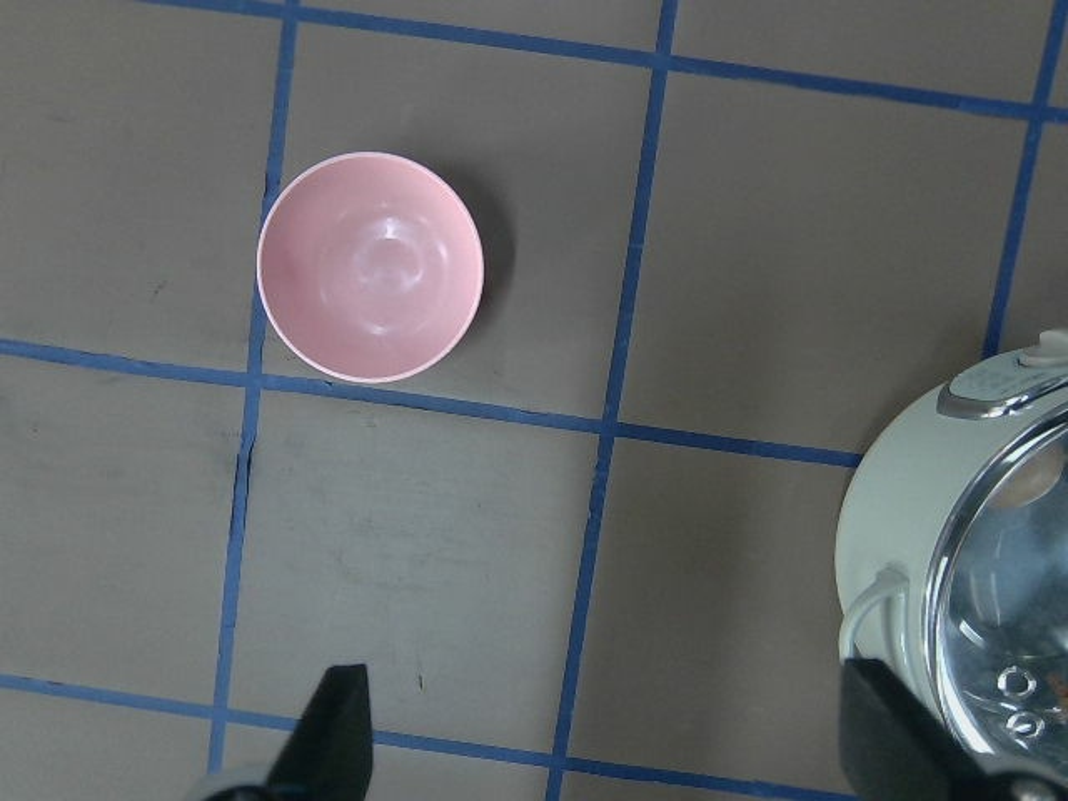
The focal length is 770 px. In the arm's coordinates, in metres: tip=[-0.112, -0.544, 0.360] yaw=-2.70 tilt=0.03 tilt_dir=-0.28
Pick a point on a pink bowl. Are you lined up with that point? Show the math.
Pink bowl: pixel (369, 257)
Going straight down, the gripper lands at: (571, 443)
Gap right in the picture ≈ -0.131 m
Gap up in the picture ≈ 0.125 m
Picture right, in the arm's axes = (cos(yaw), sin(yaw)) = (cos(-2.70), sin(-2.70)) = (-0.904, -0.427)
Picture up, in the arm's axes = (-sin(yaw), cos(yaw)) = (0.427, -0.904)
Move = gap right * picture right + gap up * picture up = -0.131 * (-0.904, -0.427) + 0.125 * (0.427, -0.904) = (0.172, -0.057) m
Goal = tip + move = (-0.112, -0.544) + (0.172, -0.057) = (0.060, -0.601) m
Length of the move = sqrt(0.172^2 + (-0.057)^2) = 0.181 m
Lined up (within 0.02 m)? 0.181 >= 0.02, so no
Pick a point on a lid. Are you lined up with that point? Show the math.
Lid: pixel (998, 621)
Going straight down, the gripper lands at: (571, 443)
Gap right in the picture ≈ 0.263 m
Gap up in the picture ≈ -0.104 m
Picture right, in the arm's axes = (cos(yaw), sin(yaw)) = (cos(-2.70), sin(-2.70)) = (-0.904, -0.427)
Picture up, in the arm's axes = (-sin(yaw), cos(yaw)) = (0.427, -0.904)
Move = gap right * picture right + gap up * picture up = 0.263 * (-0.904, -0.427) + (-0.104) * (0.427, -0.904) = (-0.282, -0.018) m
Goal = tip + move = (-0.112, -0.544) + (-0.282, -0.018) = (-0.394, -0.562) m
Length of the move = sqrt((-0.282)^2 + (-0.018)^2) = 0.283 m
Lined up (within 0.02 m)? 0.283 >= 0.02, so no
